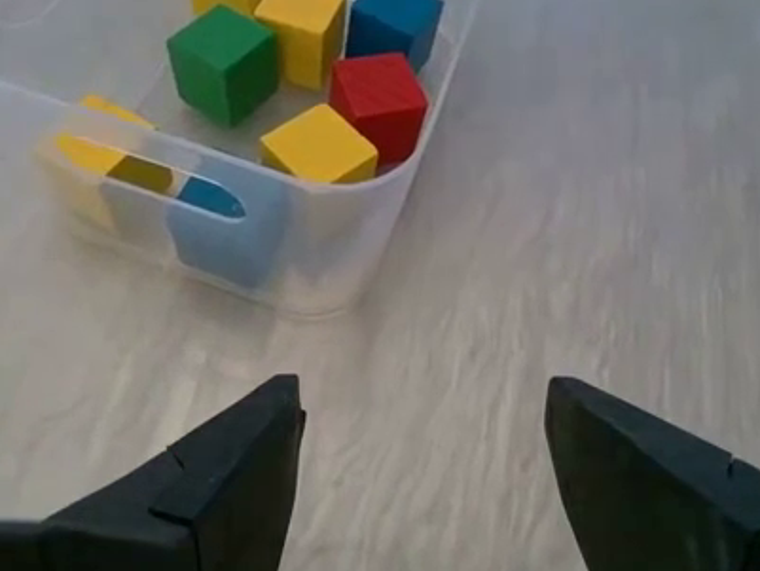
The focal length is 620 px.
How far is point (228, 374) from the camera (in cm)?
20.3
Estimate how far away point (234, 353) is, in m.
0.21
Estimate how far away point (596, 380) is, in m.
0.21
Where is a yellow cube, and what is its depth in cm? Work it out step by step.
Location: (300, 10)
Edge pixels: (262, 22), (341, 43)
Size in pixels = √((341 - 262)² + (43 - 22)²) = 82 px
True size ≈ 3.3 cm
Depth = focal length · true size / size in pixels = 620 · 3.3 / 82 = 25.0 cm
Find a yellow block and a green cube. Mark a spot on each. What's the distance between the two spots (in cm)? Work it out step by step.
Yellow block: at (317, 150), depth ≈ 20.8 cm
Green cube: at (224, 48), depth ≈ 22.9 cm
Difference across the image ≈ 5.7 cm
Depth difference = 22.9 - 20.8 = 2.1 cm
Total distance = √(difference across the image² + depth difference²) = √(5.7² + 2.1²) = 6.1 cm
